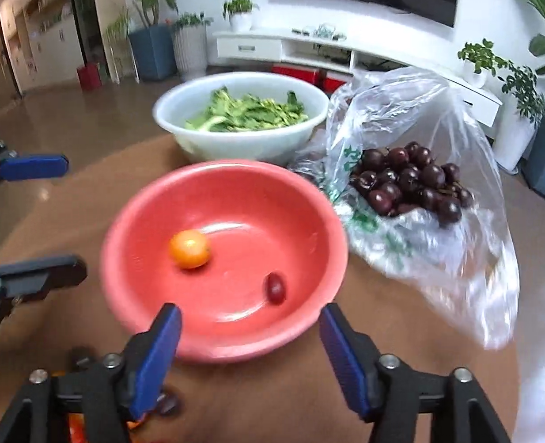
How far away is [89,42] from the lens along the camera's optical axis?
2.03 meters

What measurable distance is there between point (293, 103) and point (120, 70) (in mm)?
2826

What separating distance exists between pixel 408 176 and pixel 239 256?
0.20 meters

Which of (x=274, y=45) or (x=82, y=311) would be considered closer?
(x=82, y=311)

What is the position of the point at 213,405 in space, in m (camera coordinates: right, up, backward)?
(-0.042, -0.138, -0.165)

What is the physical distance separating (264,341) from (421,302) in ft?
0.57

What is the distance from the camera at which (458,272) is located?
218 millimetres

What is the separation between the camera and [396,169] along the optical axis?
0.30m

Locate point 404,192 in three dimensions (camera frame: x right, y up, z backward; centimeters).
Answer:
(14.8, 3.3, -27.7)

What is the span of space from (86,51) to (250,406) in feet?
11.72

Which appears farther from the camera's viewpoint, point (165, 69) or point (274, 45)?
point (165, 69)

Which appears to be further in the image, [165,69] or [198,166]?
[165,69]

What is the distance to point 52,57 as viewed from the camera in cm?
226.6

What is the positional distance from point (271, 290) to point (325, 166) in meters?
0.13

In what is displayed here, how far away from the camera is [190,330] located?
0.20 m

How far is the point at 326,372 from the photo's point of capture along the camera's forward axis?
18.8 cm

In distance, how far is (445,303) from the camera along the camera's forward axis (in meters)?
0.18

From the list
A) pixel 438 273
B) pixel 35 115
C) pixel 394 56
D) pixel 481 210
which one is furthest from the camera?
pixel 35 115

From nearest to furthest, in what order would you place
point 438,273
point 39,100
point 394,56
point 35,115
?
point 438,273, point 394,56, point 35,115, point 39,100

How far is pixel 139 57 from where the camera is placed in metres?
1.92

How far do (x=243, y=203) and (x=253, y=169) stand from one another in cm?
3.8

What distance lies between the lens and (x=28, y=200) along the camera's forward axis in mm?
1091

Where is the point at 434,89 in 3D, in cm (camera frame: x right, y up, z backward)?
(17.9, 14.6, -23.2)
